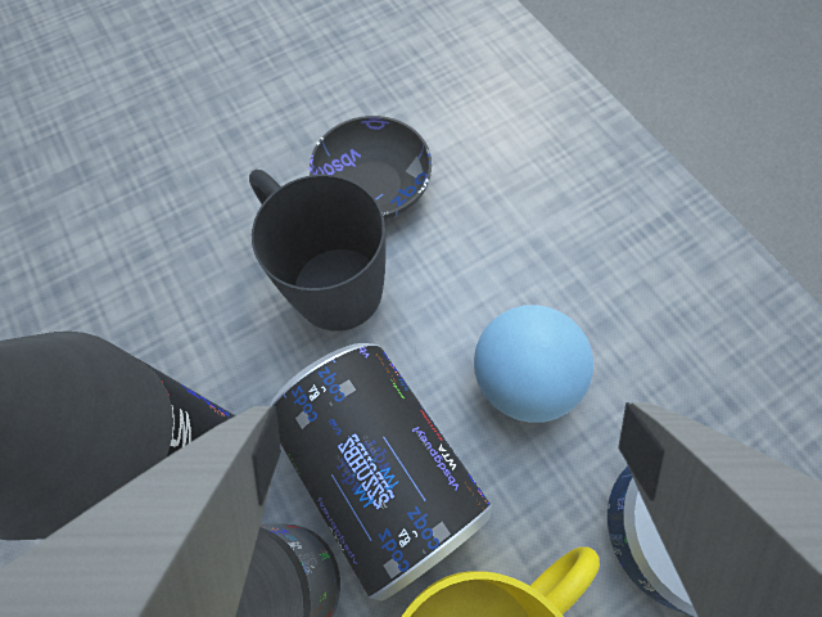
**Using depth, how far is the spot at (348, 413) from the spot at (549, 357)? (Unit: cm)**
10.5cm

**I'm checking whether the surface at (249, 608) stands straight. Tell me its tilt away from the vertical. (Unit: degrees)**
35 degrees

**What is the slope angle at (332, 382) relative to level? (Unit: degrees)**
4 degrees

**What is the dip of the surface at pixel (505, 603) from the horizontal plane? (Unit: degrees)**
1 degree

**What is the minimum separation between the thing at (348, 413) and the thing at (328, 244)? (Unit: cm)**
2.6cm

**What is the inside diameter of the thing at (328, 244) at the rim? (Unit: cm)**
7.0cm

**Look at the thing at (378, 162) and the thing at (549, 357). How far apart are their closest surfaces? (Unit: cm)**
10.1cm

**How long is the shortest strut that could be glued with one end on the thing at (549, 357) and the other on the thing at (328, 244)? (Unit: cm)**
6.7cm

